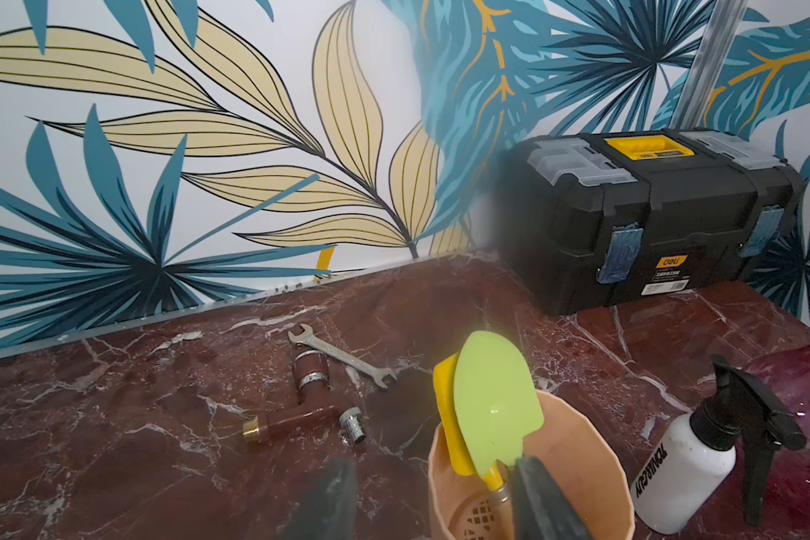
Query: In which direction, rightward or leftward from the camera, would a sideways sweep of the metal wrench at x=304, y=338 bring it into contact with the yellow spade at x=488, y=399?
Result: Rightward
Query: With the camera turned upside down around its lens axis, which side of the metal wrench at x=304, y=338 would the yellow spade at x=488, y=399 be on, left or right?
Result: Left
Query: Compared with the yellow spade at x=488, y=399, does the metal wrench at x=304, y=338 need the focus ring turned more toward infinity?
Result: Yes
